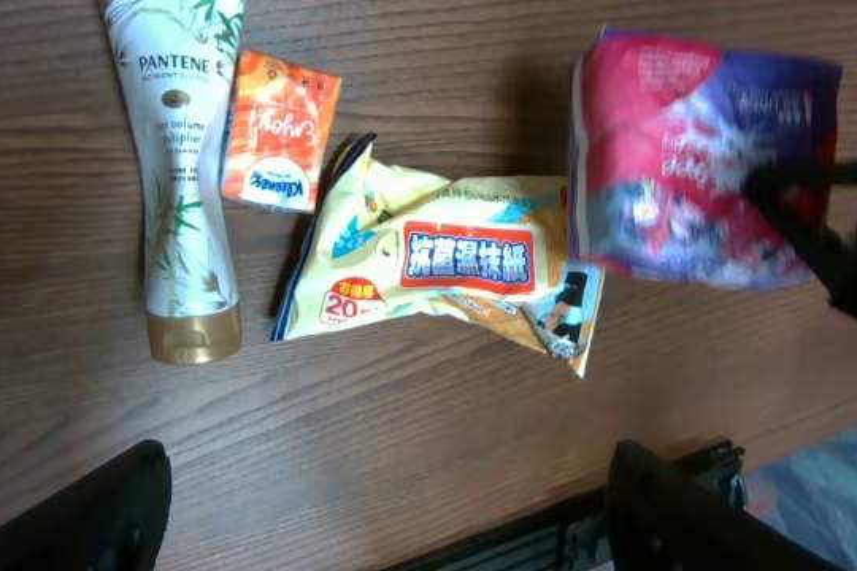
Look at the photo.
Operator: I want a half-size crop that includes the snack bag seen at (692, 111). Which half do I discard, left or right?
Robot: Left.
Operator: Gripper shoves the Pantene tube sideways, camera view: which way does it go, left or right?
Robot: Left.
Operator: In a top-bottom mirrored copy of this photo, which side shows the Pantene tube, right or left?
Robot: Left.
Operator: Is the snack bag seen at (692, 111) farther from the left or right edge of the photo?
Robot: Left.
